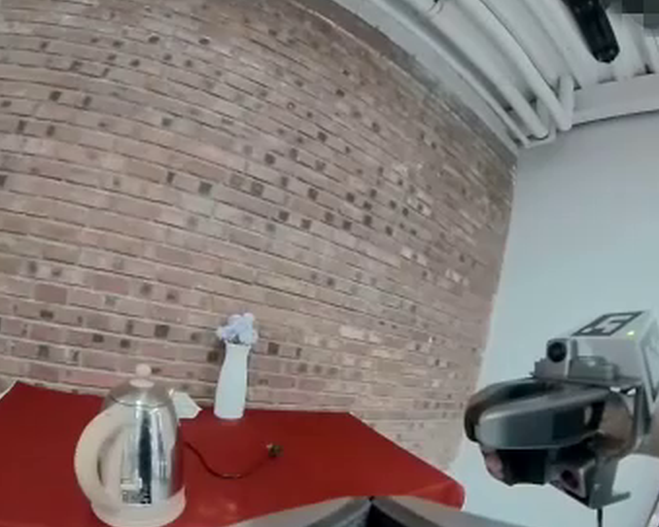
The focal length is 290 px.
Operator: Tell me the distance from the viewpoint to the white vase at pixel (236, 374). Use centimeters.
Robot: 85.7 cm
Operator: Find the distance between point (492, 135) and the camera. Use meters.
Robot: 1.783 m
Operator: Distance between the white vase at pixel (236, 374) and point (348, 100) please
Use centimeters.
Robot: 119.2 cm
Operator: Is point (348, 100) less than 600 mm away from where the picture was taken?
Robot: No
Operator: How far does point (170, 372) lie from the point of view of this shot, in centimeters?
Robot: 85.6 cm
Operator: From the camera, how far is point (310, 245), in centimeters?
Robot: 113.2 cm
